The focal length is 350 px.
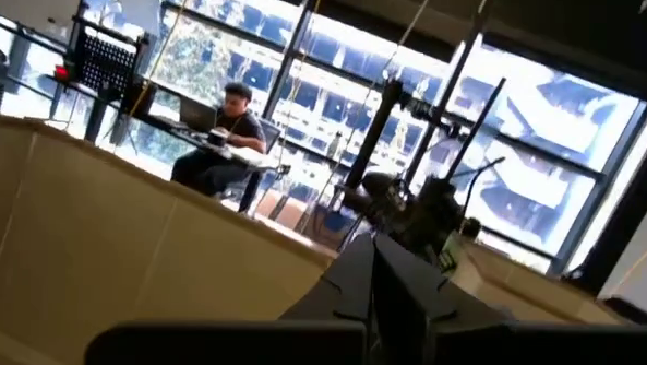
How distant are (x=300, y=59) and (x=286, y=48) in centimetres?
16.0

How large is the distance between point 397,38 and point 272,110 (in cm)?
126.8

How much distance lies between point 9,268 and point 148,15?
3.509 metres

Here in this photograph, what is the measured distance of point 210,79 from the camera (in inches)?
131.00

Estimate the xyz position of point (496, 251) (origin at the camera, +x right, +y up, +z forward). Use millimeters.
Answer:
(332, -133, 664)

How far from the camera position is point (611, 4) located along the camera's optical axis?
2.551 m

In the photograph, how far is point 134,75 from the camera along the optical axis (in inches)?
82.87

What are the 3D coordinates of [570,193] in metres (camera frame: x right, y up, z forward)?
(2.051, -0.095, 2.872)

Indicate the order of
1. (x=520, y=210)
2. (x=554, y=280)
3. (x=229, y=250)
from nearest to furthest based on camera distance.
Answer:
(x=229, y=250)
(x=554, y=280)
(x=520, y=210)

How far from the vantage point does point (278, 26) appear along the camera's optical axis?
10.445ft

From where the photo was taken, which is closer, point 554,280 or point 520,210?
point 554,280

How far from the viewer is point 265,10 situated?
3.188m

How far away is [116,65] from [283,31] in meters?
1.526

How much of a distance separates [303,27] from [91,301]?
125.31 inches

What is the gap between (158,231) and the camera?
12.05 inches

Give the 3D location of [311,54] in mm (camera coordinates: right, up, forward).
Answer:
(-107, 1140, 3161)

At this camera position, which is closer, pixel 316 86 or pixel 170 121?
pixel 170 121

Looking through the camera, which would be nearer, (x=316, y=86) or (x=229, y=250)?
(x=229, y=250)

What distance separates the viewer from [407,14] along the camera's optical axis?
2.966 m

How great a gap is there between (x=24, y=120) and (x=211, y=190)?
240.1cm

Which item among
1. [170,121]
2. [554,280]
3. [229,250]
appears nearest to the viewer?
[229,250]

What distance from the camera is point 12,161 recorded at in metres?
0.306

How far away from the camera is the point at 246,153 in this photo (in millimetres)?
2284
